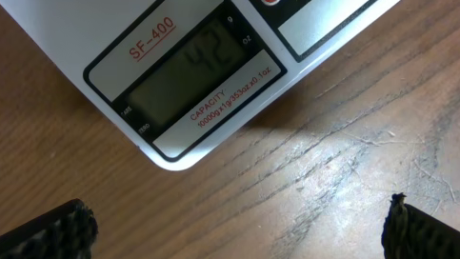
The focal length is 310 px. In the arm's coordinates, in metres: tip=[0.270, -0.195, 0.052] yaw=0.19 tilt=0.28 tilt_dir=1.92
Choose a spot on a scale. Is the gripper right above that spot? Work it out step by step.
Scale: at (185, 29)
Where the gripper would land: (245, 158)
Offset right in the image: about -0.024 m
Offset up in the image: about 0.061 m
Image right, in the arm's axes = (cos(yaw), sin(yaw)) = (cos(0.19), sin(0.19)) = (0.982, 0.189)
Image up, in the arm's axes = (-sin(yaw), cos(yaw)) = (-0.189, 0.982)
Move = offset right * image right + offset up * image up = -0.024 * (0.982, 0.189) + 0.061 * (-0.189, 0.982) = (-0.035, 0.055) m
New position = tip + move = (0.270, -0.195) + (-0.035, 0.055) = (0.235, -0.140) m
Distance to move = sqrt((-0.035)^2 + 0.055^2) = 0.065 m
Lined up (within 0.02 m)? 0.065 >= 0.02, so no
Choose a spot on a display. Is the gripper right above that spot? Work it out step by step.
Display: at (193, 70)
Where the gripper would land: (245, 158)
Offset right in the image: about -0.021 m
Offset up in the image: about 0.045 m
Image right, in the arm's axes = (cos(yaw), sin(yaw)) = (cos(0.19), sin(0.19)) = (0.982, 0.189)
Image up, in the arm's axes = (-sin(yaw), cos(yaw)) = (-0.189, 0.982)
Move = offset right * image right + offset up * image up = -0.021 * (0.982, 0.189) + 0.045 * (-0.189, 0.982) = (-0.029, 0.040) m
New position = tip + move = (0.270, -0.195) + (-0.029, 0.040) = (0.241, -0.155) m
Distance to move = sqrt((-0.029)^2 + 0.040^2) = 0.049 m
Lined up (within 0.02 m)? 0.049 >= 0.02, so no
